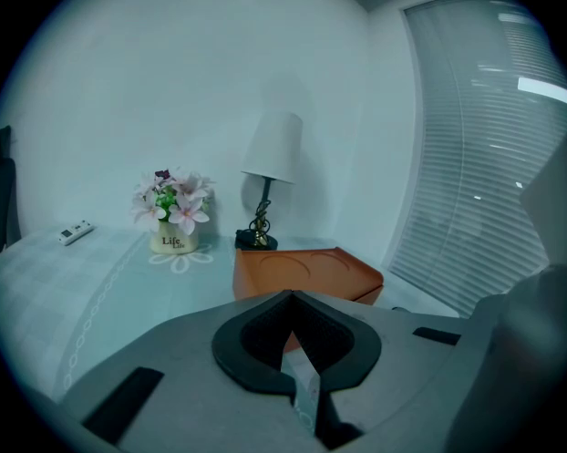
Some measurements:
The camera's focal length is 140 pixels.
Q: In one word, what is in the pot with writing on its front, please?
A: Flowers
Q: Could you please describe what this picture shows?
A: A gripper's view of a cloth-covered surface with a remote-like white object, a pot of flowers, a lamp and an orange-brown box, beside a window with blinds.
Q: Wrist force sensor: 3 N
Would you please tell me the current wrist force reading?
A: It reads 3 N.
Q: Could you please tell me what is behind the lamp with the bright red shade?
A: The lampshade is white rather than red, and a plain pale wall is behind it.
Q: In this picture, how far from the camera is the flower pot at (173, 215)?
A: 20.0cm
